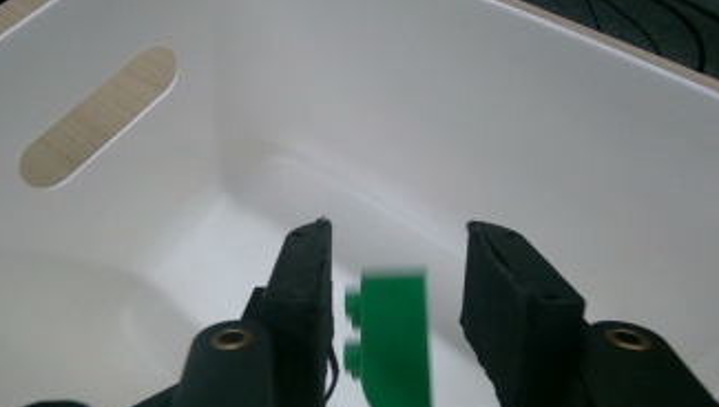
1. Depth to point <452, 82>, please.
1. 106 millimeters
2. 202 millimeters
2.
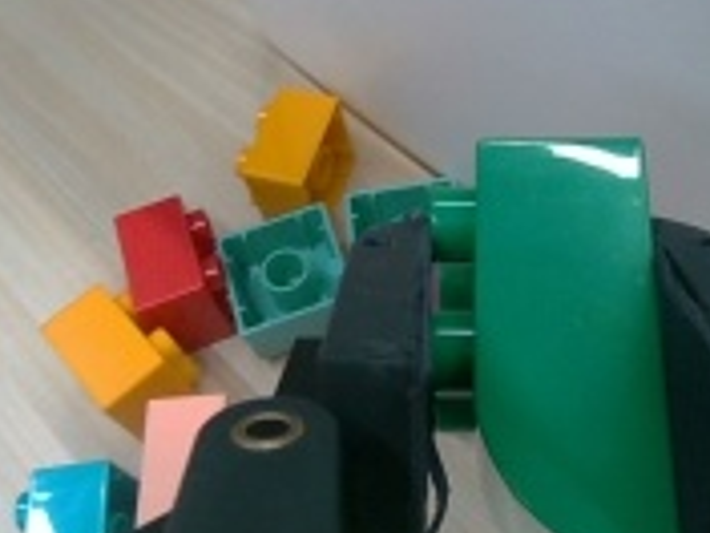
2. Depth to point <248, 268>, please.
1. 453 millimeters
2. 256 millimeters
2.
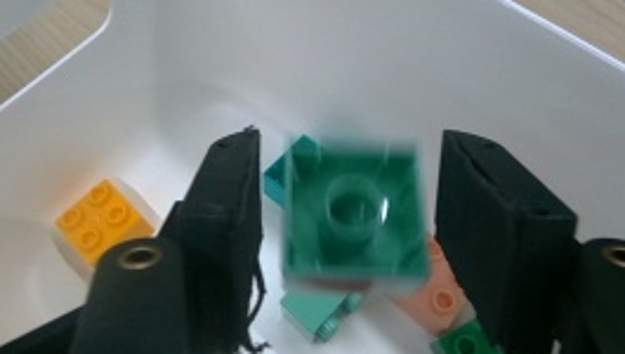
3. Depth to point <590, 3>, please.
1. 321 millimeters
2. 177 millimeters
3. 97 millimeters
1.
